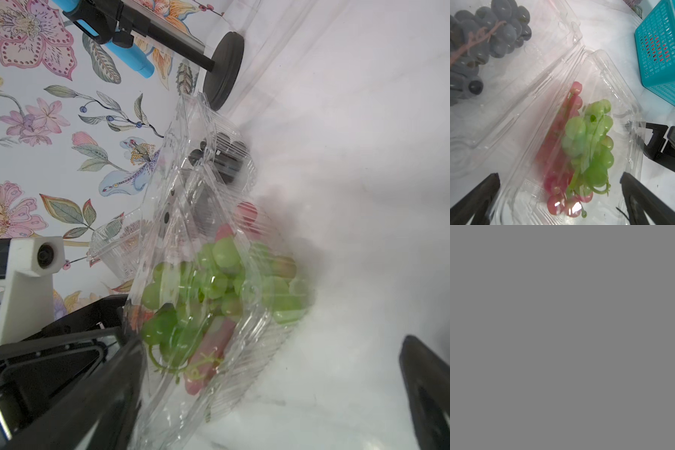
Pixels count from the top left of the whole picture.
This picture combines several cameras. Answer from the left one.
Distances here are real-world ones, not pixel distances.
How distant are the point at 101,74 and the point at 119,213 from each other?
0.896 feet

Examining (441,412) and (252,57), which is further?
(252,57)

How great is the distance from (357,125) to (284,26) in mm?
176

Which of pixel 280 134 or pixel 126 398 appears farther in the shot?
pixel 280 134

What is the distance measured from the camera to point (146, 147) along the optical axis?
0.624 meters

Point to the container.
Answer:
(228, 370)

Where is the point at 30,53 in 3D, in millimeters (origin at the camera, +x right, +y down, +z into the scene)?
(-354, -300, 530)

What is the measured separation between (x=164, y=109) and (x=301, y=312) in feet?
1.964

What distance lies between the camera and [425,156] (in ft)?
0.329

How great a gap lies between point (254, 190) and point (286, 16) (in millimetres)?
177

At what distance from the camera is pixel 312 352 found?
14.4 cm

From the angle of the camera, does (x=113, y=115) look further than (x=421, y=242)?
Yes

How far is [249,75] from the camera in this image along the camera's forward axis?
309 mm

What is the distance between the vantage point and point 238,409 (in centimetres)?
19.9

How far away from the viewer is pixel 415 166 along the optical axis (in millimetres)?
104

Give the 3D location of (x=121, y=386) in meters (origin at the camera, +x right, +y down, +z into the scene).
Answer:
(-0.028, 0.043, 0.080)

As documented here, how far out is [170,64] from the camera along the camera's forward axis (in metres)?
0.619

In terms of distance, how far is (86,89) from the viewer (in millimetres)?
567
